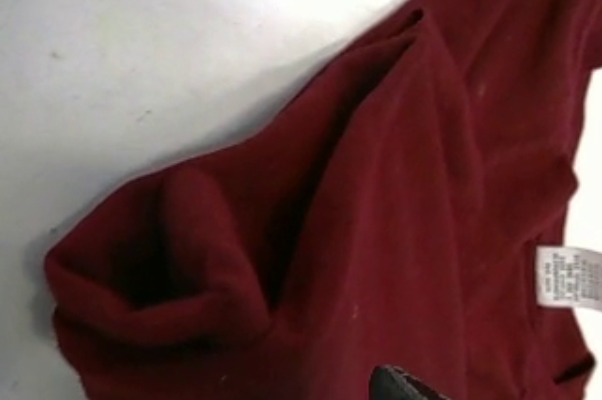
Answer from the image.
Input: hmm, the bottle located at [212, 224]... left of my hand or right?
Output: bottle not visible
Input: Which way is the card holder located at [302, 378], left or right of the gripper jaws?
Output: not in this picture
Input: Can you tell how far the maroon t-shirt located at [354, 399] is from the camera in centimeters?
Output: 19.0 centimeters
